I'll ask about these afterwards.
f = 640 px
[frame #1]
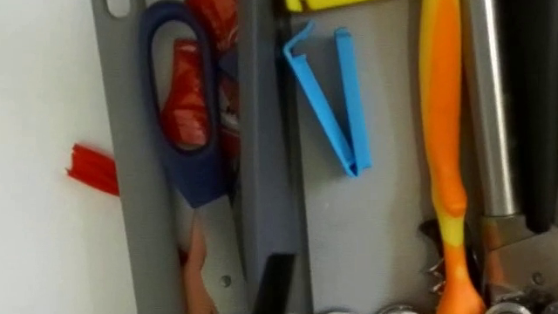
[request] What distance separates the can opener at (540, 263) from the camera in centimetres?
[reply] 23.9 cm
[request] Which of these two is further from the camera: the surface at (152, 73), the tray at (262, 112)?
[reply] the surface at (152, 73)
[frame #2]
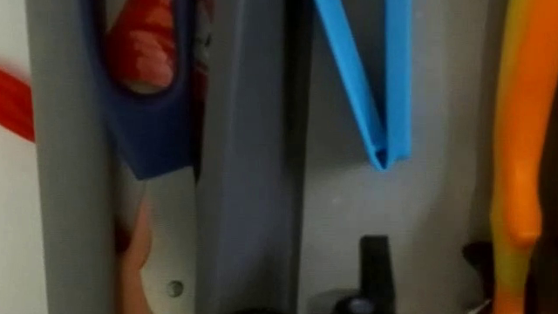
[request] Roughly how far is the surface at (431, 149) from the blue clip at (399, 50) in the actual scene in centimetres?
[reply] 3.3 cm
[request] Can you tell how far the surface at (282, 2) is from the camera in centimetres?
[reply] 15.5 cm
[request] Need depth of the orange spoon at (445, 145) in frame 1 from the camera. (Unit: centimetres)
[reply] 24.9 cm
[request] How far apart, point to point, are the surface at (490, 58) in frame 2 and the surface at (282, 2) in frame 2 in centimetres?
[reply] 5.8 cm
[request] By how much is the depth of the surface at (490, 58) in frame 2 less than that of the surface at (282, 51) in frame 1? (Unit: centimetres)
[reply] 7.7 cm
